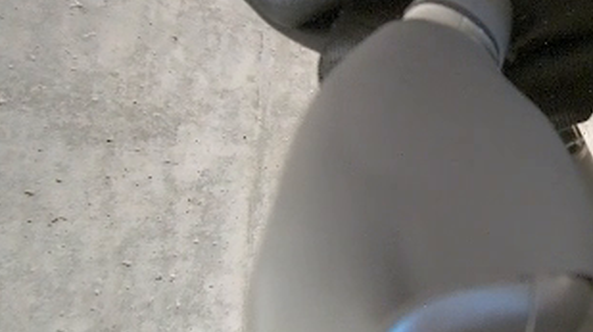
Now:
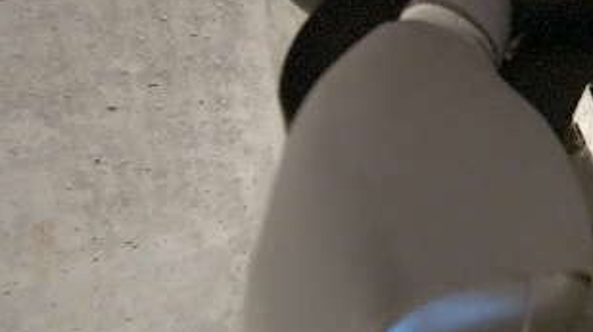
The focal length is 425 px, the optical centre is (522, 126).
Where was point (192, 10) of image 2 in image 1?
[164, 251]
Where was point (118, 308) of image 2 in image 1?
out of view
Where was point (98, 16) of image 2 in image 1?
[52, 273]
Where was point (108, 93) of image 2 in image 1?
out of view
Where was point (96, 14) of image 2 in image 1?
[51, 271]
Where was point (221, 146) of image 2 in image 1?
out of view
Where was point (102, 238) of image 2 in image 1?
out of view
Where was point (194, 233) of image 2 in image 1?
out of view
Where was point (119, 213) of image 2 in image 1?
out of view
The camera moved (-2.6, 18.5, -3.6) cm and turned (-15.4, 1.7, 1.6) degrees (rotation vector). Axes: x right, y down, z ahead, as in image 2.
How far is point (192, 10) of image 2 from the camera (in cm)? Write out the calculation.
In image 1: (164, 251)
Lens distortion: small, but non-square pixels can throw off triangulation
Estimated depth ≈ 68.2 cm
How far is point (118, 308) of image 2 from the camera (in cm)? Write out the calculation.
In image 1: out of view, so can't triangulate
Estimated depth ≈ 62.7 cm
